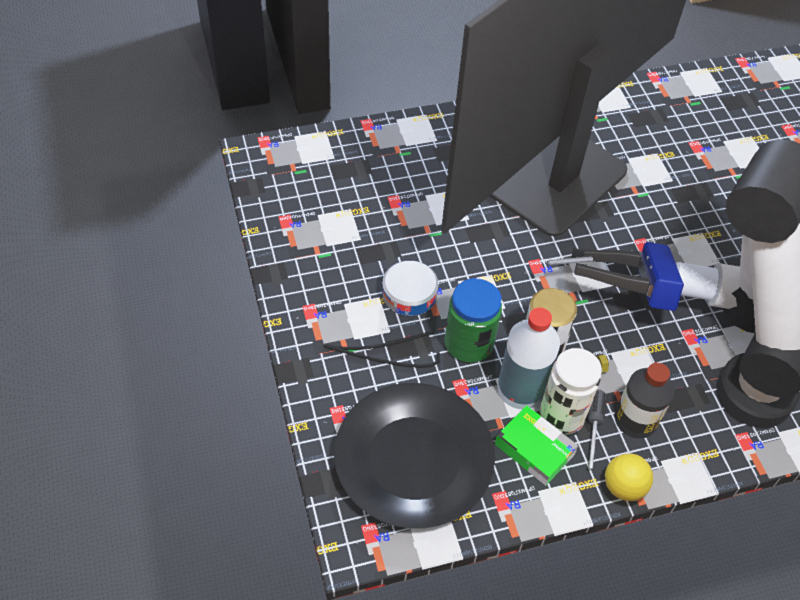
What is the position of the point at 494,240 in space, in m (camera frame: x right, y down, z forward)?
(0.153, -0.096, 1.621)

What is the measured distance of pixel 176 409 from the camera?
229.2cm

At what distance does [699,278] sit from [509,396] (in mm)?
330

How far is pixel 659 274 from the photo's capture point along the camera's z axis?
4.694ft

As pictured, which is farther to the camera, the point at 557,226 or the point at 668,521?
the point at 668,521

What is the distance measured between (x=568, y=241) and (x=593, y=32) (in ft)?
1.119

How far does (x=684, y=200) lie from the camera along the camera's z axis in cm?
168.9

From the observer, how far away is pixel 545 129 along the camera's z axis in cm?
153.0

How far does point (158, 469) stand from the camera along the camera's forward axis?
220.4cm

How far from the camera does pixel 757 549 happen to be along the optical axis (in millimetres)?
2153

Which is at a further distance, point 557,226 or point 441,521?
point 557,226

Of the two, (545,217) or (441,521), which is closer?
(441,521)

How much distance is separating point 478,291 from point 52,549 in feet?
3.933

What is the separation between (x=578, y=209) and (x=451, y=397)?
42.8 cm

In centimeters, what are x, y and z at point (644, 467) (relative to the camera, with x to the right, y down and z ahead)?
(32.4, 22.2, 132.9)

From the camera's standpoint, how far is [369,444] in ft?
4.573

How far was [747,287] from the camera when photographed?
1417mm
